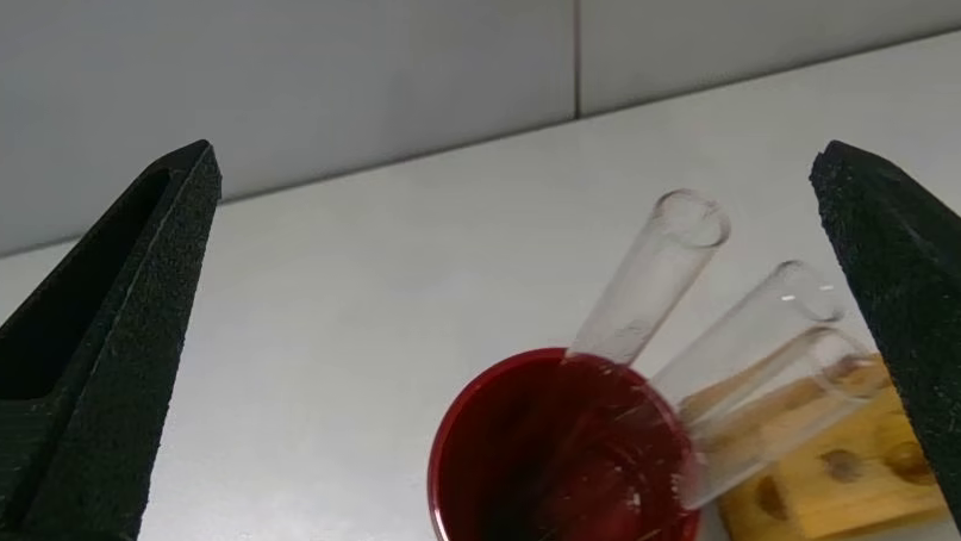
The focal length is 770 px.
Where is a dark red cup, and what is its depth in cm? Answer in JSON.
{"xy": [560, 449], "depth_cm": 27.1}
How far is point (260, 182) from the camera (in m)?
0.403
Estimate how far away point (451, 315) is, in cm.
36.0
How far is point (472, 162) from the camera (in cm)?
40.1
